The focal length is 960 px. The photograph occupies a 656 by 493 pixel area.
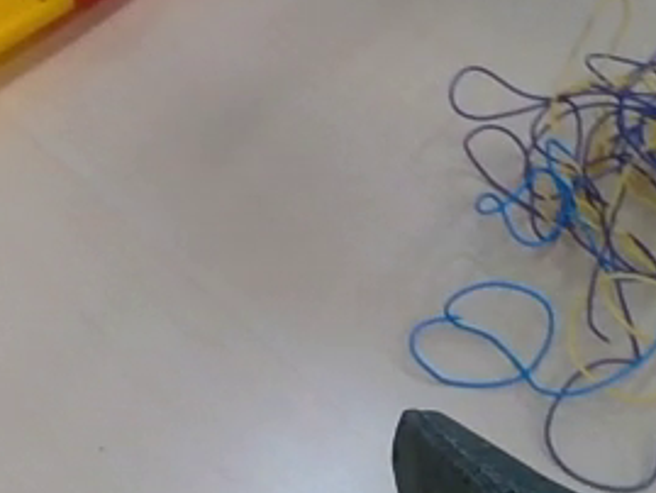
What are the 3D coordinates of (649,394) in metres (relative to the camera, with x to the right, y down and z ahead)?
(0.141, 0.066, 0.443)

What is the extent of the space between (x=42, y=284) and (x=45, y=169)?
0.208 feet

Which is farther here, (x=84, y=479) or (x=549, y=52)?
(x=549, y=52)

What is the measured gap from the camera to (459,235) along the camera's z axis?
47.1 centimetres

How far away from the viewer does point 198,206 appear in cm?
45.7

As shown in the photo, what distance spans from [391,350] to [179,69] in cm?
18.5

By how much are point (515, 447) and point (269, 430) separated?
10.6 centimetres

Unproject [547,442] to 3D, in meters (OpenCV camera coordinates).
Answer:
(0.093, 0.085, 0.421)

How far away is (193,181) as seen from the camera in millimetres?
463

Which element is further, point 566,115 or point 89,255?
point 566,115

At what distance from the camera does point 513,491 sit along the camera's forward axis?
10.7cm

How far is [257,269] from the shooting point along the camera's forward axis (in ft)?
1.46

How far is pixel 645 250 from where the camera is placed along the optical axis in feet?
1.58

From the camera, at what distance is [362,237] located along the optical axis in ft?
1.51

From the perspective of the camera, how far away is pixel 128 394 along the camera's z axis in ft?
1.32

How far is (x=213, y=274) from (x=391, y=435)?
10.8 cm

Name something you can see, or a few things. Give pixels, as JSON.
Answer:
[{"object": "cables", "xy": [632, 176]}]

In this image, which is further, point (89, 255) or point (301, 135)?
point (301, 135)
